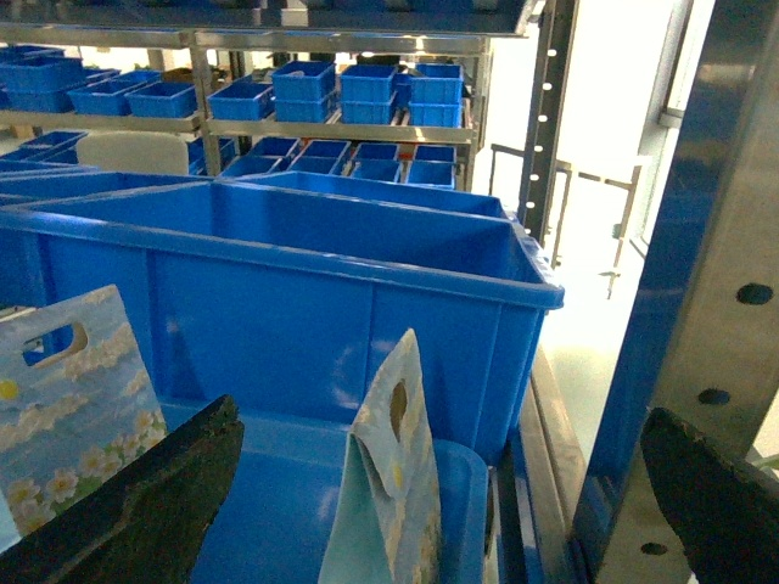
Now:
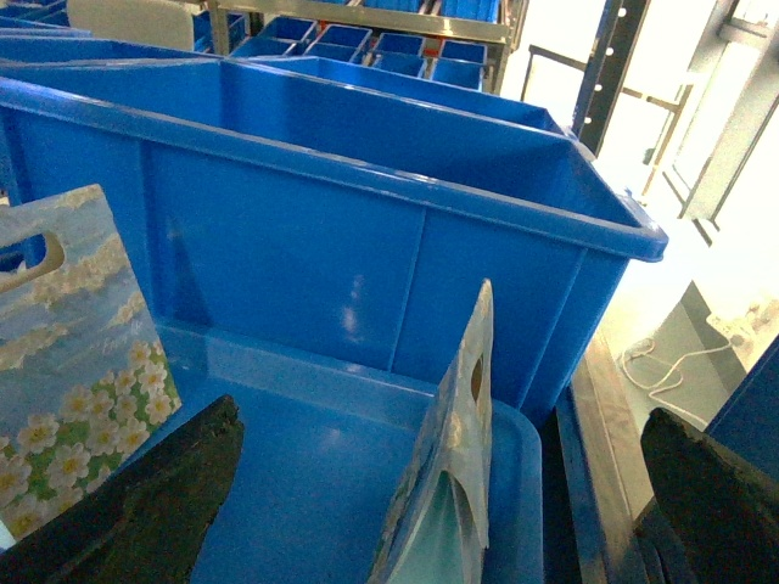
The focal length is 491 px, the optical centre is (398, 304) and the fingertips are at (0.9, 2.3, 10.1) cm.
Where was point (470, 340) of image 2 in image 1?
[389, 366]
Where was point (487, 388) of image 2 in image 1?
[420, 414]
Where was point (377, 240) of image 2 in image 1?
[339, 313]
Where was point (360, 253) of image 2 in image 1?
[327, 326]
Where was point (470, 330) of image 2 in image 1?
[389, 360]
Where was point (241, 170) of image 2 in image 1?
[229, 267]
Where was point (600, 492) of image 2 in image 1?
[541, 512]
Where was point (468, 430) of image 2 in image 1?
[376, 417]
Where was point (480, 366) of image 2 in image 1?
[403, 389]
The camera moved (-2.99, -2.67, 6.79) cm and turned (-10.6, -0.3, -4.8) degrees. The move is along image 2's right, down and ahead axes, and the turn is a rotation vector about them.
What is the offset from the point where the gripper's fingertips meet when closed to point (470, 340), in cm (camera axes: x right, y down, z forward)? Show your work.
Match in image 1: (389, 366)
Lens distortion: small
Without the rotation = (389, 366) rotated by (10.6, 0.3, 4.8) degrees = (390, 274)
Disparity in x = 390 - 470 = -80 px
Pixels from centre = 390 - 398 = -8 px
Depth = (focal length * move right - pixels from centre * move ahead) / disparity = (491 * (-2.99) - (-8) * 6.79) / (-80) = (-1468.09 - (-54.32)) / (-80) = -1413.77 / (-80) = 17.7 cm
Right of the camera = (x - centre x) * depth / focal length = (470 - 398) * 17.7 / 491 = 2.6 cm
Down from the camera = (y - centre y) * depth / focal length = (340 - 304) * 17.7 / 491 = 1.3 cm
Offset = (right, down, depth) - fingertips = (2.6, 1.3, 17.7) - (0.9, 2.3, 10.1) = (1.7, -1.0, 7.6) cm
Would the fingertips close on that exact spot? no
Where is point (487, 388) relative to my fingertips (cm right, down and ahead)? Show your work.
Match in image 1: (420, 414)
Lens distortion: small
Without the rotation = (420, 414) rotated by (10.6, 0.3, 4.8) degrees = (417, 323)
Disparity in x = 417 - 487 = -70 px
Pixels from centre = 417 - 398 = 19 px
Depth = (focal length * move right - pixels from centre * move ahead) / disparity = (491 * (-2.99) - 19 * 6.79) / (-70) = (-1468.09 - 129.01) / (-70) = -1597.1 / (-70) = 22.8 cm
Right of the camera = (x - centre x) * depth / focal length = (487 - 398) * 22.8 / 491 = 4.1 cm
Down from the camera = (y - centre y) * depth / focal length = (388 - 304) * 22.8 / 491 = 3.9 cm
Offset = (right, down, depth) - fingertips = (4.1, 3.9, 22.8) - (0.9, 2.3, 10.1) = (3.2, 1.6, 12.7) cm
Would the fingertips close on that exact spot? no
